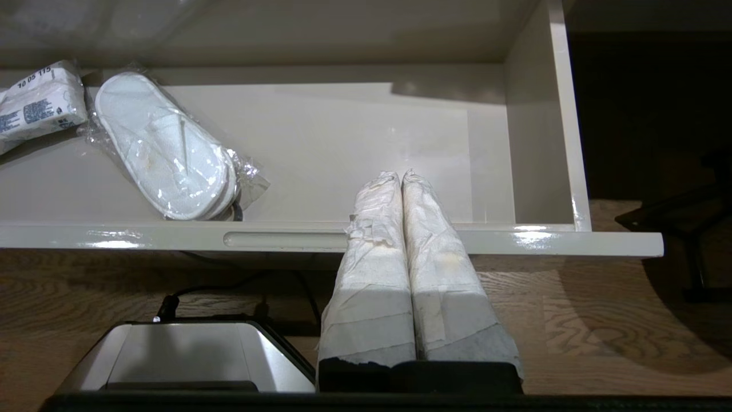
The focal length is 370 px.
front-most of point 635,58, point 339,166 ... Point 339,166
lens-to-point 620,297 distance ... 87 cm
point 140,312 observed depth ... 86 cm
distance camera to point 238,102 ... 54 cm
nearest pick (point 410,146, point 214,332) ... Point 410,146
